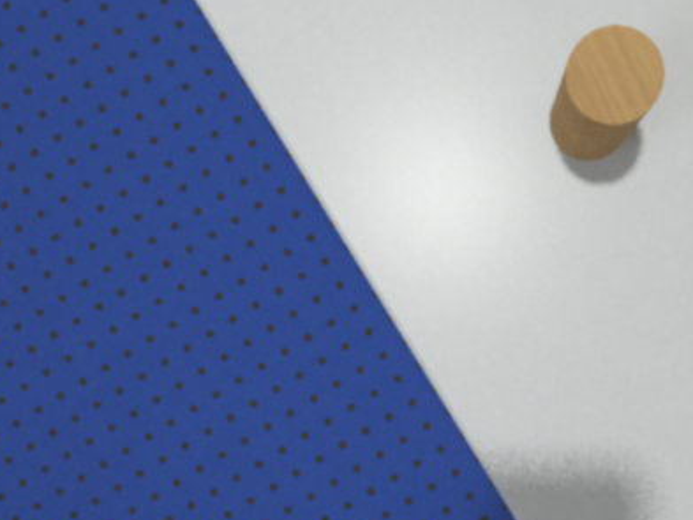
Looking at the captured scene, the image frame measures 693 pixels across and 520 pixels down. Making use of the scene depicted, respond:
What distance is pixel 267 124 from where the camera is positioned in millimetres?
1097

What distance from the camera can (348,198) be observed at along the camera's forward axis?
0.244m

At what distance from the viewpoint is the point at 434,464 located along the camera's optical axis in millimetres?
983

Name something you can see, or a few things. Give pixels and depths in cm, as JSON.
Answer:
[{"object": "cylinder", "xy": [605, 90], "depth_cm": 18.7}]

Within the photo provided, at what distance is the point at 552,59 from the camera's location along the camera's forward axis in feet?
0.767

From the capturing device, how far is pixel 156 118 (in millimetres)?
1136

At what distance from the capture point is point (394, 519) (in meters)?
0.987

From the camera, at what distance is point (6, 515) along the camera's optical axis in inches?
44.22

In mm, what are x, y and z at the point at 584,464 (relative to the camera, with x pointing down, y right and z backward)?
(76, 89, -215)

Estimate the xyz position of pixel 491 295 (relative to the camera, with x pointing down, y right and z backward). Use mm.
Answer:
(13, 55, -229)

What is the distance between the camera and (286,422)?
104.1 centimetres
